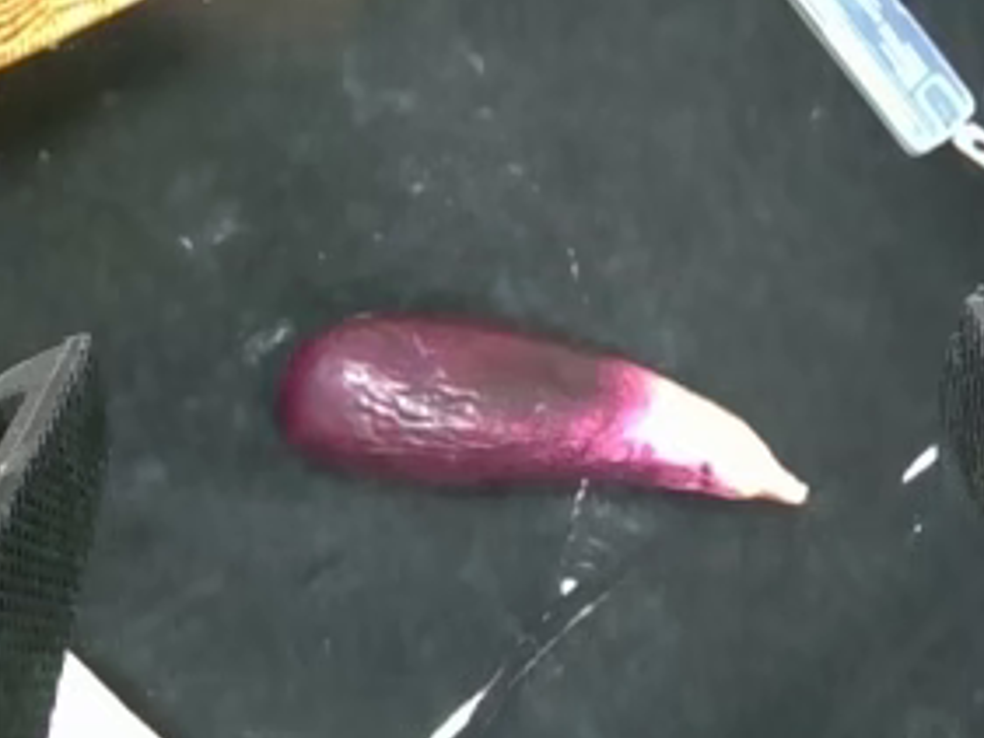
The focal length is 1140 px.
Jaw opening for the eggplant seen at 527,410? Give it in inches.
1.6 in, roughly.
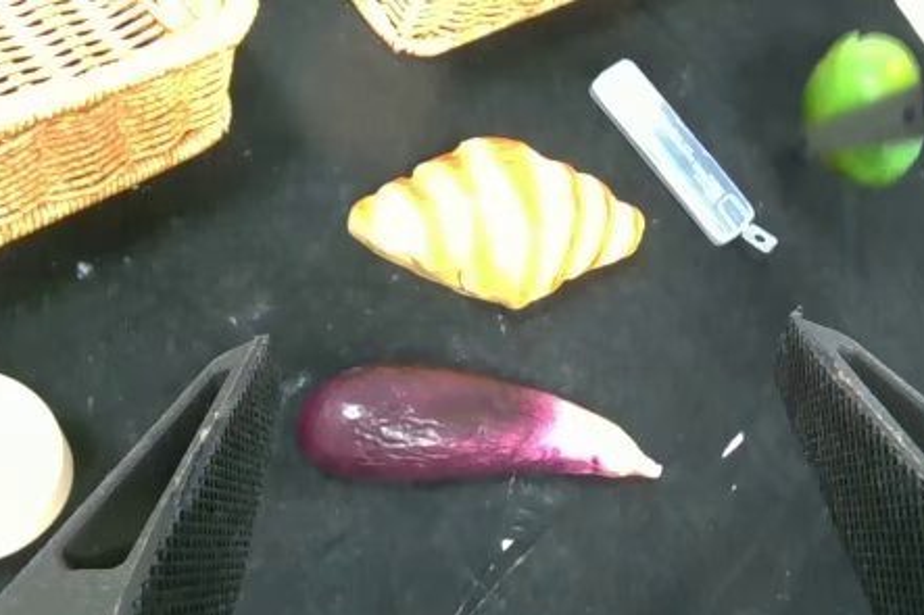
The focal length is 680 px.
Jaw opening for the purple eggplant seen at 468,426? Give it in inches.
1.6 in, roughly.
